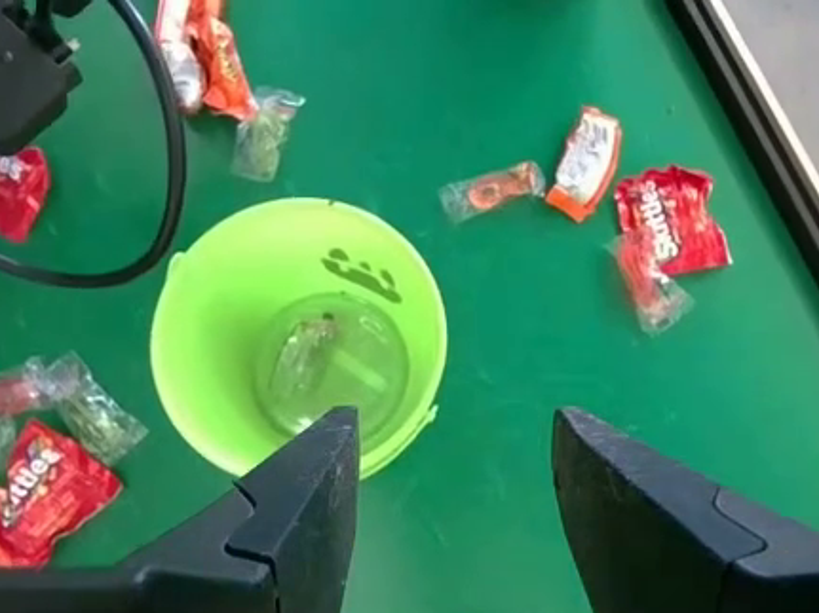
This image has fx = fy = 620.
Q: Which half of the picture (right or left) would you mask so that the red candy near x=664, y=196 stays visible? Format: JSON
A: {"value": "left"}
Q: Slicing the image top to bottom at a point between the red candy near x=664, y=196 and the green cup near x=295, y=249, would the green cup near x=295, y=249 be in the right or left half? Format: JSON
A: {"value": "left"}
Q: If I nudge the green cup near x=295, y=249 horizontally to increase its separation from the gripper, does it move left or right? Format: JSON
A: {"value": "left"}
